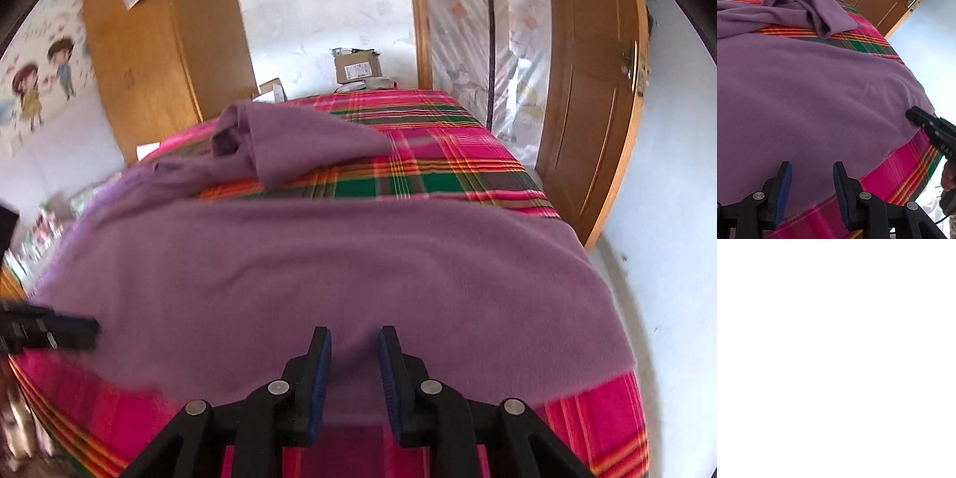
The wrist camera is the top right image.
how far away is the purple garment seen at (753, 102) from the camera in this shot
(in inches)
4.9 in
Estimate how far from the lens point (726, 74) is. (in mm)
120 mm
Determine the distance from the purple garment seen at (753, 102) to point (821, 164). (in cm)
8.2 cm
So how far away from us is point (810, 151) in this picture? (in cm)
13.4 cm
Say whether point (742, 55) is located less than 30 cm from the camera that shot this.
yes
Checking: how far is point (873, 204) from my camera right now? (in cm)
6.9 cm
